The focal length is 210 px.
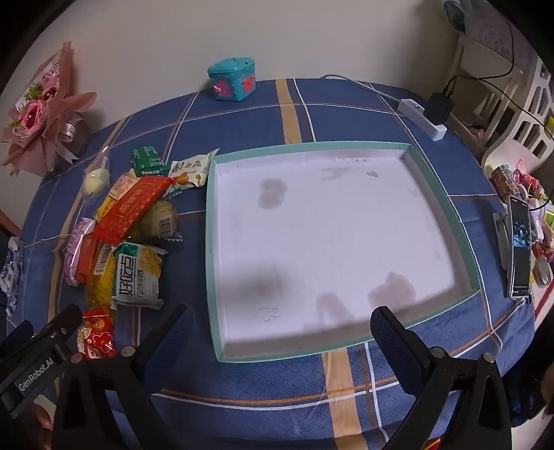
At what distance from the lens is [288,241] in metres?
0.224

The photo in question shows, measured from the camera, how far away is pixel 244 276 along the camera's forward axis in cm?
20.9

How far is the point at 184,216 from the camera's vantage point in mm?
242

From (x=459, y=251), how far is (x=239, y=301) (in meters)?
0.267

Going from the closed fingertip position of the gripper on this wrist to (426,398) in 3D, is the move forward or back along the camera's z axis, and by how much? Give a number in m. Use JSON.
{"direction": "back", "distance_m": 0.090}

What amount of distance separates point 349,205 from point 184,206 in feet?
0.671

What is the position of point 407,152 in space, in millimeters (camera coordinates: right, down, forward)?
(195, -141, 263)

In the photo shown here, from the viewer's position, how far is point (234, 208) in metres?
0.242

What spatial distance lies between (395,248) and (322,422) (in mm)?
199

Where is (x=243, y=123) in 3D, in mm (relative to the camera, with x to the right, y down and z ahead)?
(-63, -206, 317)

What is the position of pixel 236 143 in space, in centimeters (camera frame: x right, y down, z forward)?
(-6.7, -15.3, 29.3)

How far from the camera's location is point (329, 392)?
15.7 centimetres

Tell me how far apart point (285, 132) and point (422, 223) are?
9.50 inches

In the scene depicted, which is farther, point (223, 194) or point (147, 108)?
point (147, 108)

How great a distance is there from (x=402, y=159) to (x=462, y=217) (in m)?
0.133

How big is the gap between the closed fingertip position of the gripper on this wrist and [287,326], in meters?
0.071

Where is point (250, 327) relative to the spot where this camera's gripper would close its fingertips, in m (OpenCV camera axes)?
(-0.029, 0.042, 0.058)

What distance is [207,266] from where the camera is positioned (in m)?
0.186

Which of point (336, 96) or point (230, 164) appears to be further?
point (336, 96)

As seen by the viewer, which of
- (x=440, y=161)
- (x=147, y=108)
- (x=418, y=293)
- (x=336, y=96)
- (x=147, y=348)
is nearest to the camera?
(x=147, y=348)

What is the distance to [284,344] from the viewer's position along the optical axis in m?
0.180

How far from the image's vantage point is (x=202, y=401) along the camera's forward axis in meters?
0.153

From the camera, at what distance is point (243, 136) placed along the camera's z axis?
0.300m

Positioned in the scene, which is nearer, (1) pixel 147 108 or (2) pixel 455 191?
(2) pixel 455 191

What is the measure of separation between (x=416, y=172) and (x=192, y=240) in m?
0.321

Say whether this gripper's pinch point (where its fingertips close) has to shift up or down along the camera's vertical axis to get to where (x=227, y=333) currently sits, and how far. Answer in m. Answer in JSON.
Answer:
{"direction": "down", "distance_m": 0.049}

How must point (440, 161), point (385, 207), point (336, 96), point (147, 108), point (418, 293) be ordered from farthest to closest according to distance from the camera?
point (147, 108), point (336, 96), point (440, 161), point (385, 207), point (418, 293)
